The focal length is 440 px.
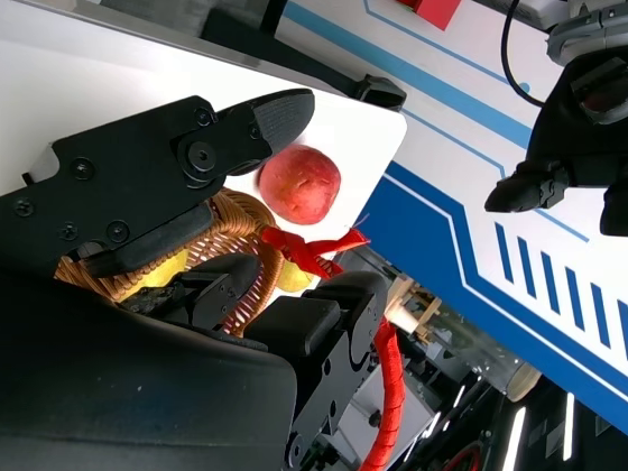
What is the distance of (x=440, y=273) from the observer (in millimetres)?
1360

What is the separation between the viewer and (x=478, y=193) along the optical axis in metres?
1.243

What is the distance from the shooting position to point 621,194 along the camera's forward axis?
0.276m

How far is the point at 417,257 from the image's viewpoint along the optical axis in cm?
139.2

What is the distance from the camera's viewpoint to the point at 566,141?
0.995 ft

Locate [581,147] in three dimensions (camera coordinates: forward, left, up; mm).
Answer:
(296, -178, 59)

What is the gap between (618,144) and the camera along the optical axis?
0.280 m

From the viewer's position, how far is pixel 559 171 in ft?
1.013

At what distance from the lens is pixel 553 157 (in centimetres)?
31.1

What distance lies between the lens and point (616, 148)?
0.282 m
